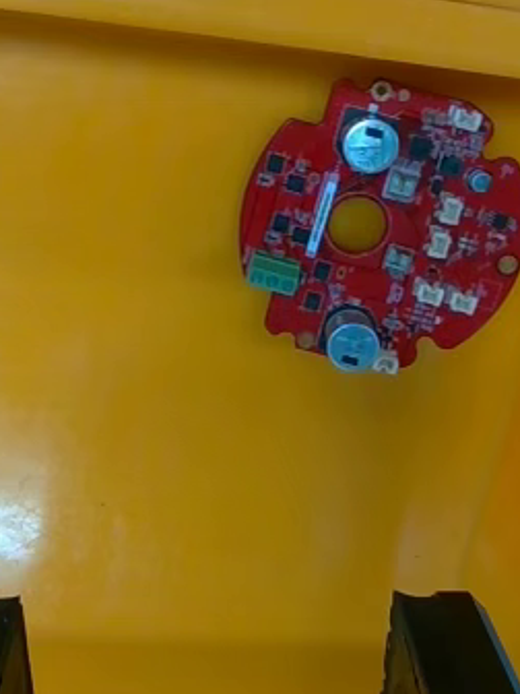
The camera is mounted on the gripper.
Operator: Find the distance between the round red circuit board at [382, 224] and the camera.
Robot: 263 mm
Operator: how far the point at [246, 451] from the round red circuit board at [382, 224]
Robot: 95 mm
Operator: Tell me by how much the point at [246, 451] is farther from the camera than the point at [135, 83].
Robot: 58 mm
Operator: Is the point at [5, 562] farther from the camera than the point at [455, 34], or is it the other way around?
Robot: the point at [5, 562]
